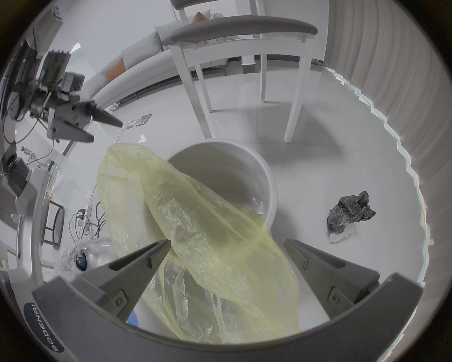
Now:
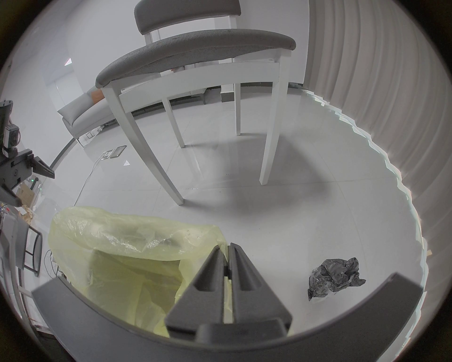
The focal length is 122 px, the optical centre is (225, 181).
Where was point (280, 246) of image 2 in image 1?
[302, 191]
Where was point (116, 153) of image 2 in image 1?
[142, 121]
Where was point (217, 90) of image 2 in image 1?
[237, 63]
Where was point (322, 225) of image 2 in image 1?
[337, 180]
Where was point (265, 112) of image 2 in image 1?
[286, 85]
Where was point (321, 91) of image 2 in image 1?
[341, 70]
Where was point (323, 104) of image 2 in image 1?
[343, 83]
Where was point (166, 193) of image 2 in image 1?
hidden
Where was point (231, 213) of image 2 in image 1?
hidden
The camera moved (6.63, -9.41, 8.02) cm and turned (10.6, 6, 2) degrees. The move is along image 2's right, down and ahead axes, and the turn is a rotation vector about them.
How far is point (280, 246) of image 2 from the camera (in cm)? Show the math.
Match in image 1: (302, 191)
Lens distortion: too large to triangulate
Depth ≈ 32.4 cm
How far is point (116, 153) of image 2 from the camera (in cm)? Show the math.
Match in image 1: (142, 121)
Lens distortion: too large to triangulate
Depth ≈ 76.2 cm
